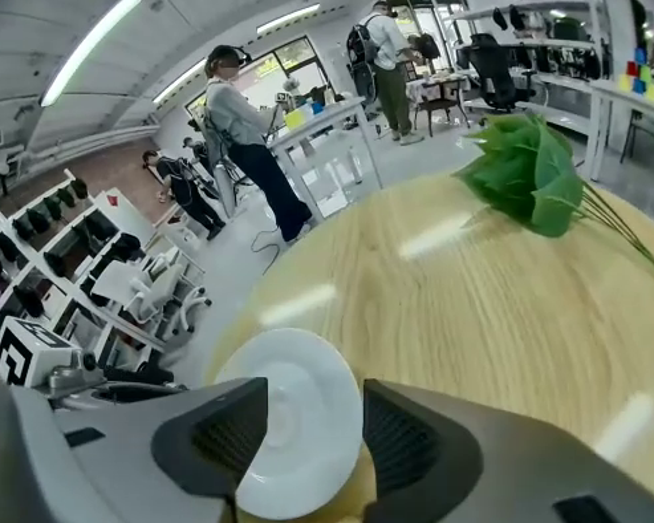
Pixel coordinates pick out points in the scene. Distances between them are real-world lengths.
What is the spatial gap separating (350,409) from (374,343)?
0.055 metres

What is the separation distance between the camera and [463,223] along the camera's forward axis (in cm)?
19.1

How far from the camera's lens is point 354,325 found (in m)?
0.167

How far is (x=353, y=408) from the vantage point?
0.360ft

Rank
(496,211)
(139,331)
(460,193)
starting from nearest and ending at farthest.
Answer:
(496,211), (460,193), (139,331)

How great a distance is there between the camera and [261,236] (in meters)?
2.094

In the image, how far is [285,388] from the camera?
147 millimetres

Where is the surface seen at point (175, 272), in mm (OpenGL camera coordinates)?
(-1336, -77, -1502)

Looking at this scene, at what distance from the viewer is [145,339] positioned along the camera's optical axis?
4.454 ft

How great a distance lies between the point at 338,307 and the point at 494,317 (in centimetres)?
13.1

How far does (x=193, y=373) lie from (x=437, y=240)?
1.710 m

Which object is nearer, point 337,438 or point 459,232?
point 337,438

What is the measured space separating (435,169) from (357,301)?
193.6 centimetres

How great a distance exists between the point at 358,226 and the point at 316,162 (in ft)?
3.574

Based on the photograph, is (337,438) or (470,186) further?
(470,186)

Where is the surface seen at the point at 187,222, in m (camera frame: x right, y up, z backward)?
(-2.329, 0.702, -2.931)

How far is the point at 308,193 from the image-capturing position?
48.66 inches

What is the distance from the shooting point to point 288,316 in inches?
8.13

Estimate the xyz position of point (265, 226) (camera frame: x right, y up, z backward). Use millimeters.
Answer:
(-700, 413, -2238)

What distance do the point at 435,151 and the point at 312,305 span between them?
232.4cm

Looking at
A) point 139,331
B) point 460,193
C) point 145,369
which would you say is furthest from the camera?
point 139,331

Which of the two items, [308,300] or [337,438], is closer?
[337,438]

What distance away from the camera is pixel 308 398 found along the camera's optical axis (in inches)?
5.21
